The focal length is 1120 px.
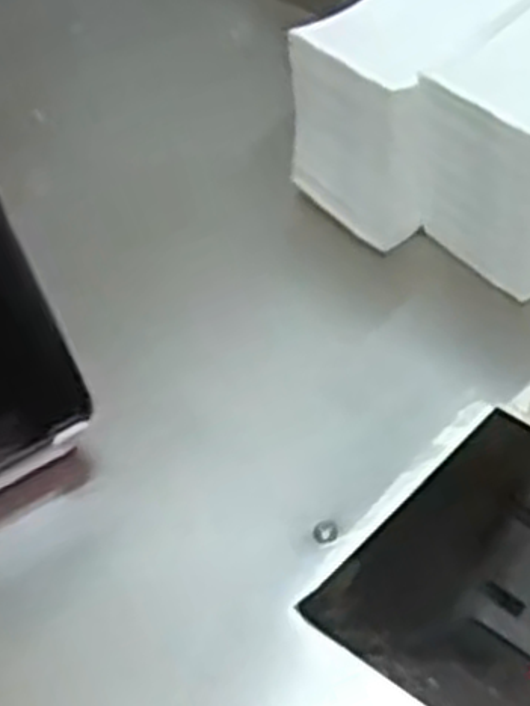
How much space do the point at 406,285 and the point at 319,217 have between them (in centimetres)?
5.6

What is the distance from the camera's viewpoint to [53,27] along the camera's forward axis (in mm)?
677

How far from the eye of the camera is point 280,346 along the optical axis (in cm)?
51.6

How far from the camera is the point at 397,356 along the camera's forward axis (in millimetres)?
507

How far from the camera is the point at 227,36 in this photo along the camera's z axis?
2.159 ft

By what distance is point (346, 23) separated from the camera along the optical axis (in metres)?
0.49

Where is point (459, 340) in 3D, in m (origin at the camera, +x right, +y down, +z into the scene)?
(0.088, -0.006, 0.504)

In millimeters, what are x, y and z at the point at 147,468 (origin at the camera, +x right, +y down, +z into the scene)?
(-49, 49, 476)

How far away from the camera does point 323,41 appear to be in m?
0.49

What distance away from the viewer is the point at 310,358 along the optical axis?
1.682 ft

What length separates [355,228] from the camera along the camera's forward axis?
1.751 ft

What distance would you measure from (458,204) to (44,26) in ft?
0.99

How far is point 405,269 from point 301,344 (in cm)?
6.2

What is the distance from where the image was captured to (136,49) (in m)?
0.65

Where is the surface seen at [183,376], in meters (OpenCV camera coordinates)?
(-0.036, 0.011, 0.505)
